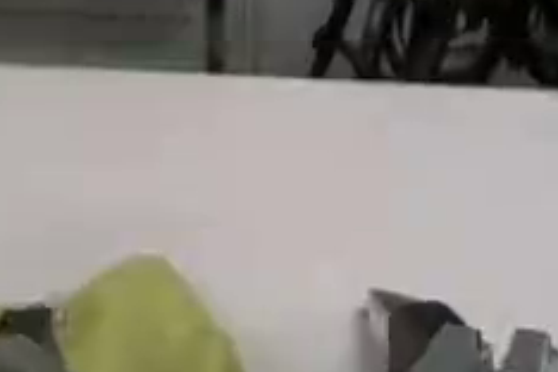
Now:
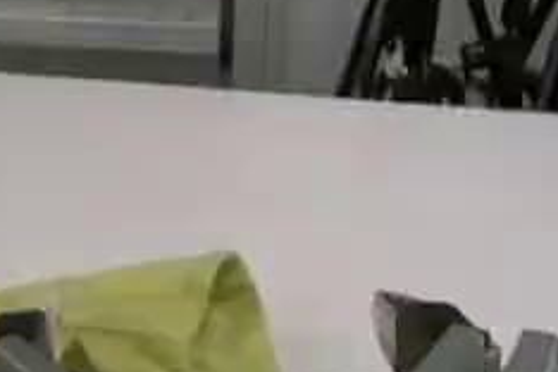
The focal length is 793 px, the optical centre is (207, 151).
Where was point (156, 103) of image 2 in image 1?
[159, 112]
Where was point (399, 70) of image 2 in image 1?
out of view
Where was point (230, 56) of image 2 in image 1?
out of view
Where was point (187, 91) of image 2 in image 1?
[206, 81]
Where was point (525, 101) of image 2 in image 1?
out of view
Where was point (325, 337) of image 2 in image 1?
out of view
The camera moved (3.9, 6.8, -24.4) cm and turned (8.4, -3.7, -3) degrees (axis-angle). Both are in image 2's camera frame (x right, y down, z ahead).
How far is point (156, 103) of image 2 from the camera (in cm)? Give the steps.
Same point in image 1: (159, 112)
Lens distortion: small
With the camera's turn undone = (159, 112) rotated by (-8.4, 3.7, 3) degrees = (209, 227)
Shift in y = 227 - 103 = 124 px
Pixels from centre = 227 - 151 = 76 px
Depth = (focal length * move down - pixels from centre * move ahead) / shift = (793 * 6.8 - 76 * (-24.4)) / 124 = (5392.4 - (-1854.4)) / 124 = 7246.8 / 124 = 58.4 cm
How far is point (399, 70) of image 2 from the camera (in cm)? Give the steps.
Same point in image 1: out of view, so can't triangulate
Depth ~ 107.1 cm
